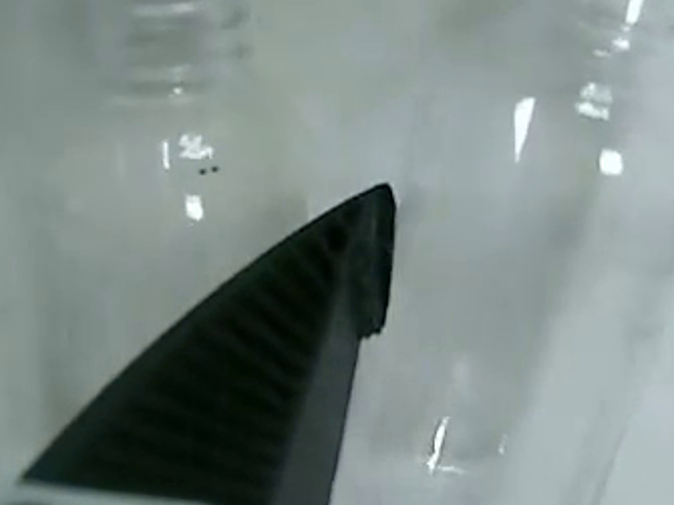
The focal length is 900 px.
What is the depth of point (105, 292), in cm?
15.5
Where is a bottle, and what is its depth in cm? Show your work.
Location: (172, 182)
Edge pixels: (41, 179), (302, 179)
Apparent span = 302 − 41 = 261 px
Actual span ≈ 4.2 cm
Distance = focal length × actual span ÷ apparent span = 900 × 4.2 ÷ 261 = 14.5 cm
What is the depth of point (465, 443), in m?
0.17
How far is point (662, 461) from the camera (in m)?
0.17
